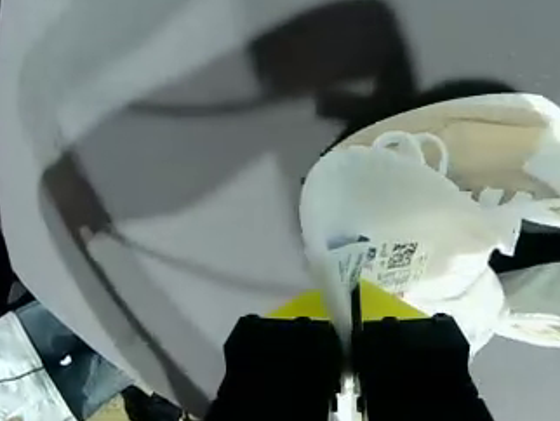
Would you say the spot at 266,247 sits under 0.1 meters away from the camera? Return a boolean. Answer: False
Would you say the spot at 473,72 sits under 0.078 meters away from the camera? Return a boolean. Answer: False
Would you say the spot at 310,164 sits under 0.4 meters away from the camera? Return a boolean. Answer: True
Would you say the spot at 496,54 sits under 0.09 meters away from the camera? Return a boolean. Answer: False
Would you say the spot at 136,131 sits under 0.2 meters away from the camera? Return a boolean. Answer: False
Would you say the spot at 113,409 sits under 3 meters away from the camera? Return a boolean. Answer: True
